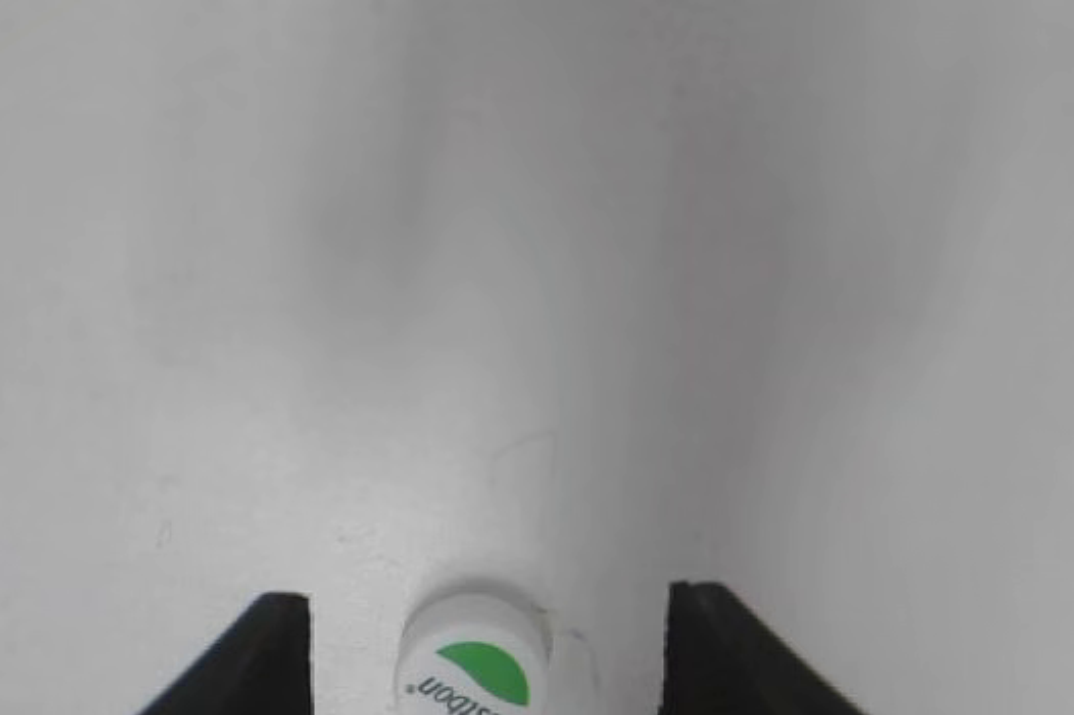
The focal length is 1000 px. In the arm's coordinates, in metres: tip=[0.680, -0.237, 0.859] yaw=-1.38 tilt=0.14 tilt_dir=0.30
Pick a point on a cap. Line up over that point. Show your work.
Cap: at (472, 673)
Where the gripper would land: (491, 457)
Error right in the image ≈ -0.004 m
Error up in the image ≈ -0.041 m
Image right, in the arm's axes = (cos(yaw), sin(yaw)) = (cos(-1.38), sin(-1.38)) = (0.190, -0.982)
Image up, in the arm's axes = (-sin(yaw), cos(yaw)) = (0.982, 0.190)
Move = error right × image right + error up × image up = -0.004 × (0.190, -0.982) + (-0.041) × (0.982, 0.190) = (-0.041, -0.004) m
Goal = tip + move = (0.680, -0.237) + (-0.041, -0.004) = (0.639, -0.241) m
Distance to move = √((-0.041)² + (-0.004)²) = 0.041 m
Lined up already (within 0.02 m)? 0.041 ≥ 0.02, so no
